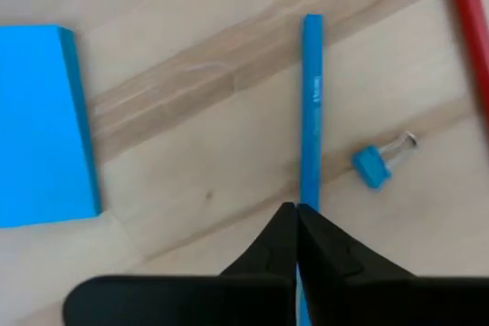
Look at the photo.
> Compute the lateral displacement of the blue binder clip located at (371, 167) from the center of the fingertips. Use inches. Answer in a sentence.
The TCP must translate sideways to align with the blue binder clip located at (371, 167), by 1.2 inches right.
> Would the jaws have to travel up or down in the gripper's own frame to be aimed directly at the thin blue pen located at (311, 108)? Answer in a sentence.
For pointing at the thin blue pen located at (311, 108), the required vertical shift in the end effector's frame is up.
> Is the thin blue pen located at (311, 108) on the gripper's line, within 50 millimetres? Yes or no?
Yes
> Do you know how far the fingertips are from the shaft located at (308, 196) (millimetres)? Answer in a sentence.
Distance from the claw tips to the shaft located at (308, 196) is estimated at 10 millimetres.
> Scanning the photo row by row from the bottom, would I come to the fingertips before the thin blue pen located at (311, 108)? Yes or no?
Yes.
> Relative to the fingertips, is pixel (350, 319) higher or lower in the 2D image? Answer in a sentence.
In the 2D image, pixel (350, 319) appears lower than the fingertips.
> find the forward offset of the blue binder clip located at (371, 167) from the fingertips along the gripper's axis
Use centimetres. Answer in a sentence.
In the gripper's forward direction, the gap from the tips to the blue binder clip located at (371, 167) measures 0.7 centimetres.
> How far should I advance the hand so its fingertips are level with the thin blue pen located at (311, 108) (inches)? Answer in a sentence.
The remaining forward travel before the fingers are even with the thin blue pen located at (311, 108) is 0.5 inches.
